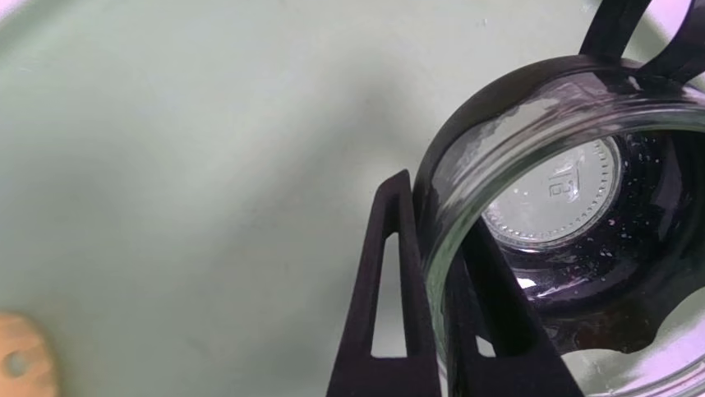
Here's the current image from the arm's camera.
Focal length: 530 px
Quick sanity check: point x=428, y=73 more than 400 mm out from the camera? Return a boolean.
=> false
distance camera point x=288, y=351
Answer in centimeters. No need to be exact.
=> 21 cm
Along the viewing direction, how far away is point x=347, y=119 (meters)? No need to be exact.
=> 0.22 m
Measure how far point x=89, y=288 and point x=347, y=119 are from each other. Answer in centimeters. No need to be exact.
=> 13 cm
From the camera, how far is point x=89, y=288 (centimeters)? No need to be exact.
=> 22 cm
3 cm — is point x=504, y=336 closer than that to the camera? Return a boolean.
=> false
